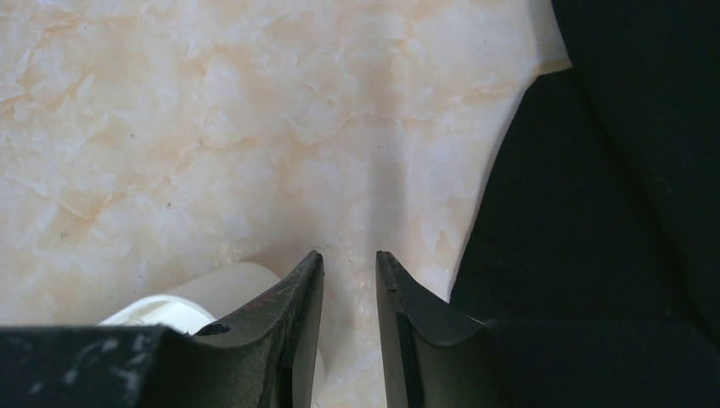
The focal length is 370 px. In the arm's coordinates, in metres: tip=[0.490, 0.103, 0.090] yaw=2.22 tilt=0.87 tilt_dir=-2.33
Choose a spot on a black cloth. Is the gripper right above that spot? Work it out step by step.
Black cloth: at (593, 244)
Where the gripper would land: (374, 240)
Offset right in the image ≈ 0.105 m
Offset up in the image ≈ 0.004 m
Image right, in the arm's axes = (cos(yaw), sin(yaw)) = (cos(2.22), sin(2.22)) = (-0.605, 0.797)
Image up, in the arm's axes = (-sin(yaw), cos(yaw)) = (-0.797, -0.605)
Move = offset right × image right + offset up × image up = 0.105 × (-0.605, 0.797) + 0.004 × (-0.797, -0.605) = (-0.067, 0.081) m
New position = tip + move = (0.490, 0.103) + (-0.067, 0.081) = (0.423, 0.184) m
Length of the move = √((-0.067)² + 0.081²) = 0.105 m
Lined up (within 0.02 m)? 0.105 ≥ 0.02, so no
